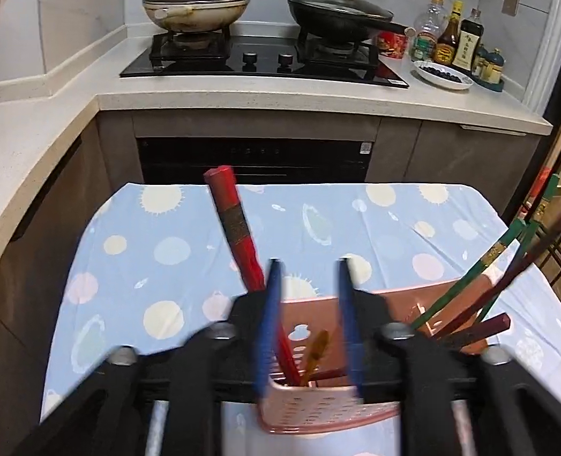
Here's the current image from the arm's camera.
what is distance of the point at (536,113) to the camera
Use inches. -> roughly 32 in
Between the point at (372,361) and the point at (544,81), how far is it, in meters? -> roughly 1.19 m
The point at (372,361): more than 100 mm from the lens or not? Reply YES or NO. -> NO
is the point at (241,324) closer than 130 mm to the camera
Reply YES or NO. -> YES
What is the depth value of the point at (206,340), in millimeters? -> roughly 81 mm
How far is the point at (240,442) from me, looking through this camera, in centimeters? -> roughly 25 cm
